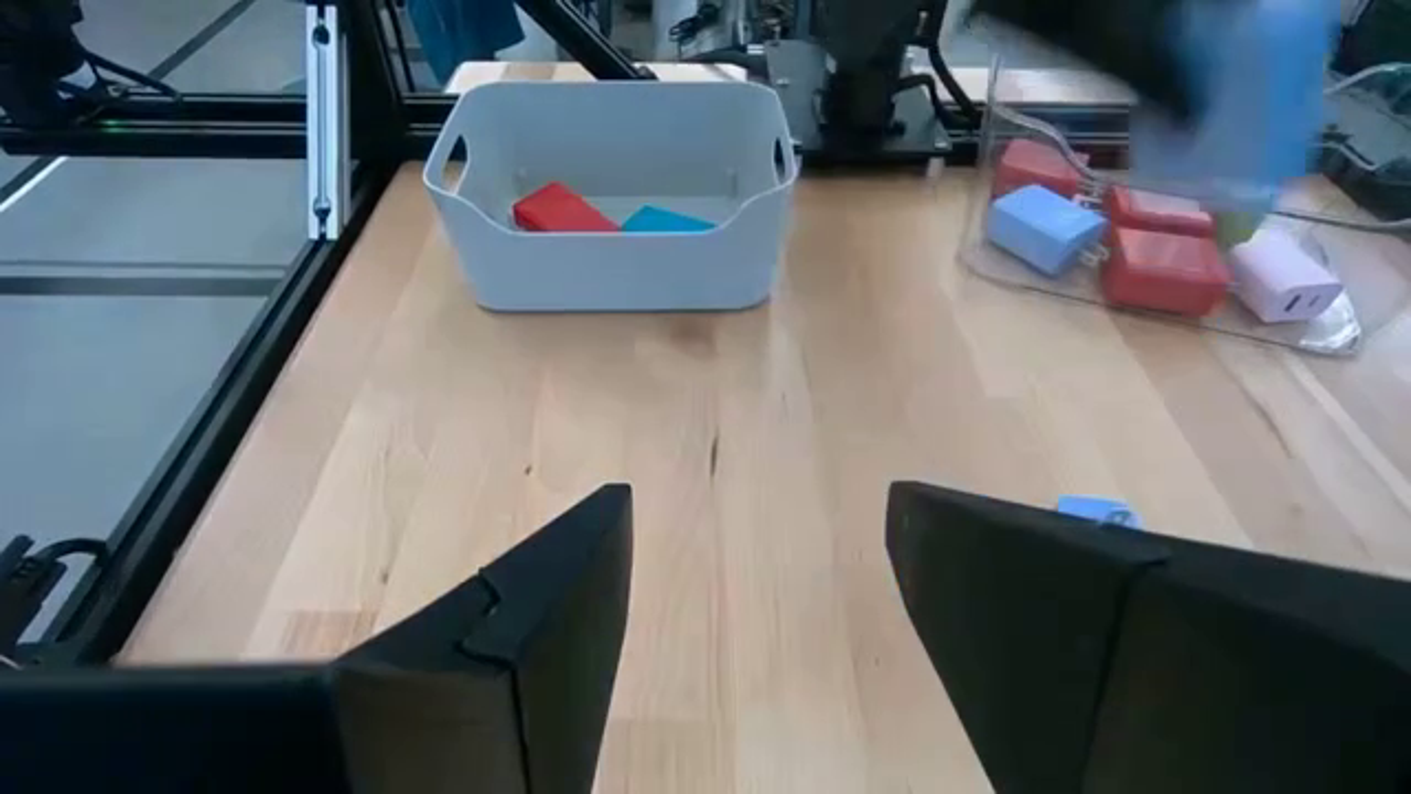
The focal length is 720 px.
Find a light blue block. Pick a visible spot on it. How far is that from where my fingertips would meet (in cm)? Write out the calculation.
Where the fingertips would meet: pixel (773, 517), depth ≈ 10.9 cm
Light blue block: pixel (1041, 228), depth ≈ 43.6 cm
Ahead = object depth - fingertip depth = 43.6 - 10.9 = 32.7 cm
Right of the fingertips ≈ 19.6 cm
Down from the fingertips ≈ -12.1 cm
Distance = √(ahead² + right² + down²) = √(32.7² + 19.6² + (-12.1)²) = 40.0 cm
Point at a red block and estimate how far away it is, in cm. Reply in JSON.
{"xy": [1162, 267], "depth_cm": 41.1}
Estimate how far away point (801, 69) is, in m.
0.612
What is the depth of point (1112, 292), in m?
0.426
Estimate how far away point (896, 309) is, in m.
0.428
